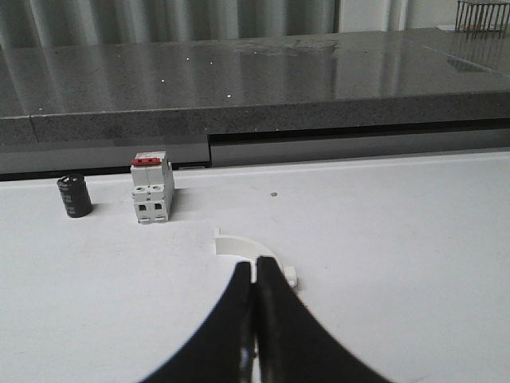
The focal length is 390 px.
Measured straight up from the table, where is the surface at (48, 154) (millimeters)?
38 mm
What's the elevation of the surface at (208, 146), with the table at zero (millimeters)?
30 mm
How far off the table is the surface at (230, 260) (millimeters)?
0 mm
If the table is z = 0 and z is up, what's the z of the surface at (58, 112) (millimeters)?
100 mm
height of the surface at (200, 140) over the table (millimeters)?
41 mm
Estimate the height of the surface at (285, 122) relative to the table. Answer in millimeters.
71 mm
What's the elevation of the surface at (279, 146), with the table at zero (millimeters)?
24 mm
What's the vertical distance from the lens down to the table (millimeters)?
258 mm
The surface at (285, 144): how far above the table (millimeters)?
26 mm
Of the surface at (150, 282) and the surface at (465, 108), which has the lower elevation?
the surface at (150, 282)
